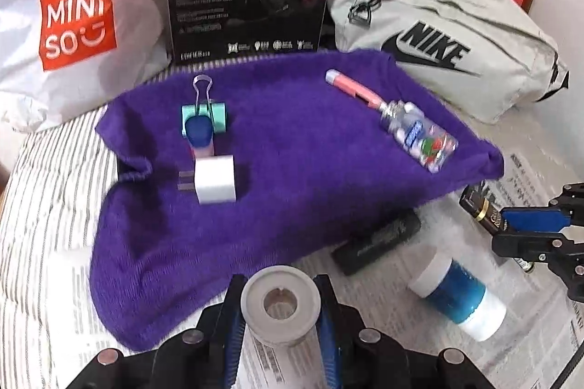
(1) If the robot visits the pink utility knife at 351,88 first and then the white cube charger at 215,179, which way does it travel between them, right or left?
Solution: Left
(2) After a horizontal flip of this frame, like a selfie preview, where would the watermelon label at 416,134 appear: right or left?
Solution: Left
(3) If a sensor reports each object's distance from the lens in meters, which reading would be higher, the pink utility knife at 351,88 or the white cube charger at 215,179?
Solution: The pink utility knife
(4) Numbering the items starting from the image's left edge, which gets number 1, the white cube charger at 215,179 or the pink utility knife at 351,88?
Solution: The white cube charger
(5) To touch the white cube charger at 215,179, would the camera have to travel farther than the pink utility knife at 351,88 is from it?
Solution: No
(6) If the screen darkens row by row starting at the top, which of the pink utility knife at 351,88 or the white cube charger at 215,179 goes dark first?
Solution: The pink utility knife
